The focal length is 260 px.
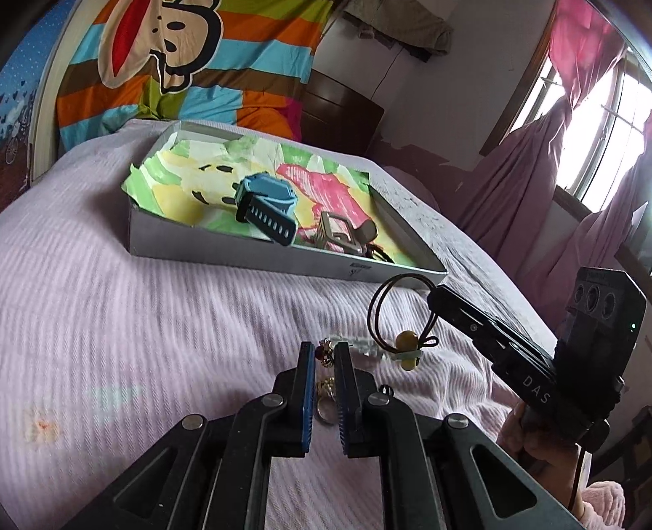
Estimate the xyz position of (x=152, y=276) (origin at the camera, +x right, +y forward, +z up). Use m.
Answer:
(-0.102, 0.128, -0.005)

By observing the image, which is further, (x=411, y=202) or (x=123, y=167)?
(x=411, y=202)

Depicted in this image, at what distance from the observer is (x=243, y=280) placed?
0.169 meters

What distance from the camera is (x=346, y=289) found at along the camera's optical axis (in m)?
0.220

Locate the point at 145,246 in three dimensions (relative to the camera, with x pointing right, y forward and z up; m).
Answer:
(-0.113, 0.134, 0.014)

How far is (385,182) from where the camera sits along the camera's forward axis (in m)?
0.540

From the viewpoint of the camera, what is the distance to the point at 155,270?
0.436 ft

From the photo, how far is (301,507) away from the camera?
2.97 inches

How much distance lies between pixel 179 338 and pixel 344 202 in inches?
12.99

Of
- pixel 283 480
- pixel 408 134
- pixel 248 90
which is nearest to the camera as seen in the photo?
pixel 283 480

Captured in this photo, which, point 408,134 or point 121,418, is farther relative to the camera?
point 408,134

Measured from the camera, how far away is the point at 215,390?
0.102 m

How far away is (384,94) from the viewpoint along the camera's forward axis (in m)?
1.549

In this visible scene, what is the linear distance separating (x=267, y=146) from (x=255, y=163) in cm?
3.9

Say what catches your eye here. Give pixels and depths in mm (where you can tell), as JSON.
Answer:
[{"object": "lilac bedspread", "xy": [138, 327], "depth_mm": 97}, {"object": "blue watch", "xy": [267, 201], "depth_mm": 185}, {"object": "grey tray", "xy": [243, 255], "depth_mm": 170}, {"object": "small beaded charm", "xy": [325, 355]}, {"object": "window", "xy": [600, 138]}, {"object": "brown cord bracelet", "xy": [375, 310]}]

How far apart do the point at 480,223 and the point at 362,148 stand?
1.065 metres

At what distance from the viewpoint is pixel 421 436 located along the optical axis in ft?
0.199

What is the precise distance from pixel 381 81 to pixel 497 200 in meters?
1.201
